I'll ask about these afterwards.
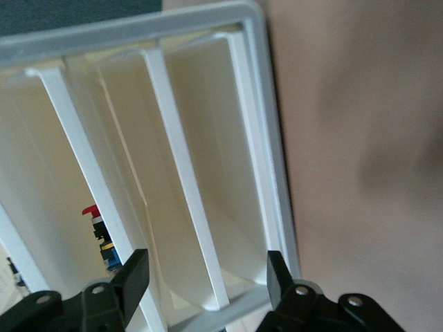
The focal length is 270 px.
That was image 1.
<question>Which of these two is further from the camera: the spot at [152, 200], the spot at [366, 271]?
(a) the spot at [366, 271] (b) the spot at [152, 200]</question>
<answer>b</answer>
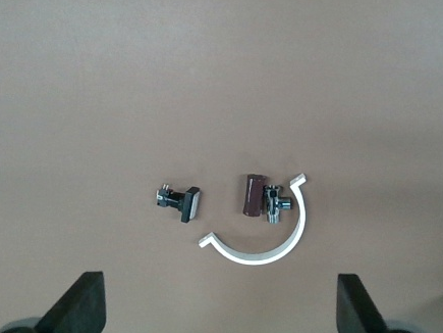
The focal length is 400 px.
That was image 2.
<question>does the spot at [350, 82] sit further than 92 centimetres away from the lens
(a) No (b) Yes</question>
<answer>a</answer>
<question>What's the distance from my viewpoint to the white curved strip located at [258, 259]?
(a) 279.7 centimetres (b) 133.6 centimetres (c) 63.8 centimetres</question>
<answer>c</answer>
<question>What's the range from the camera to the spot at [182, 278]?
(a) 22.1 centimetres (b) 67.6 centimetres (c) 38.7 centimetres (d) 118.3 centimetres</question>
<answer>b</answer>
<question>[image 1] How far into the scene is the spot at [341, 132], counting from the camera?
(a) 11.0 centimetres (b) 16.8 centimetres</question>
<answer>b</answer>
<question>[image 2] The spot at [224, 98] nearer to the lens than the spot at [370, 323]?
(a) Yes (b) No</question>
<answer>b</answer>
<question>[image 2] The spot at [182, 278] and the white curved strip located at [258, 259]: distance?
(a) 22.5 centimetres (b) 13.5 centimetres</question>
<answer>b</answer>
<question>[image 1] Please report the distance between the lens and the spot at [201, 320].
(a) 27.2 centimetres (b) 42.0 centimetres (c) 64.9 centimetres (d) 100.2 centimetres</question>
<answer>a</answer>
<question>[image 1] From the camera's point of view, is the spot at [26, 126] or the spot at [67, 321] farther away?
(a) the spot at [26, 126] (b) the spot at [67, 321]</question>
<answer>a</answer>
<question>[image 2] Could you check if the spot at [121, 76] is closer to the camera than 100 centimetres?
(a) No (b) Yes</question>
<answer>b</answer>
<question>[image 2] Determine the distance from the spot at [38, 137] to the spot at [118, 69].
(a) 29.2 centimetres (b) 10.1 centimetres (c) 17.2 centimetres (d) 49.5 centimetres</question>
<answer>c</answer>
